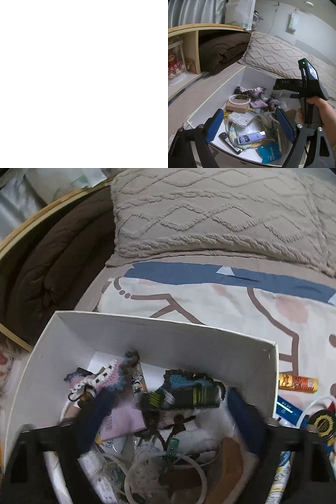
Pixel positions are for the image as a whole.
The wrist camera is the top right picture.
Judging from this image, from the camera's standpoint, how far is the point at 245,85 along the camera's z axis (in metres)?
0.387

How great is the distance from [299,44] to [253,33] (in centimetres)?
73.3

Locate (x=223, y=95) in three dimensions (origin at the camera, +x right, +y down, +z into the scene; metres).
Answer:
(-0.087, 0.034, 0.227)

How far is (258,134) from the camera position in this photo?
17.9 centimetres

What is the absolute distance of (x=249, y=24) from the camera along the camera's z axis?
1.954ft

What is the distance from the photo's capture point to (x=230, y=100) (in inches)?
10.95

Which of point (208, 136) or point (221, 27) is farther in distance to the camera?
point (221, 27)

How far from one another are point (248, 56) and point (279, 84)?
1.658ft

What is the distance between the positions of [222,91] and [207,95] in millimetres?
155

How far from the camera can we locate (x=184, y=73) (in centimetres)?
33.9

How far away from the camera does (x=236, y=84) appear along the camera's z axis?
0.327m

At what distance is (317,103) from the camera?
0.116 meters

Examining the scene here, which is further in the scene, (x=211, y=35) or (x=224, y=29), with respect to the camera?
(x=211, y=35)

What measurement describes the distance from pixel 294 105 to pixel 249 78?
0.757 feet

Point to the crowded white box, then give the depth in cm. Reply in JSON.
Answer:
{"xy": [219, 93], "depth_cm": 19.9}

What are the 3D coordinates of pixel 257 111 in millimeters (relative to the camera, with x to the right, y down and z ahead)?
(21, 96, 271)

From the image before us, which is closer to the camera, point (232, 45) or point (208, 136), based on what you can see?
point (208, 136)

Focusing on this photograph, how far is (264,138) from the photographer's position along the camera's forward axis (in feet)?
0.584
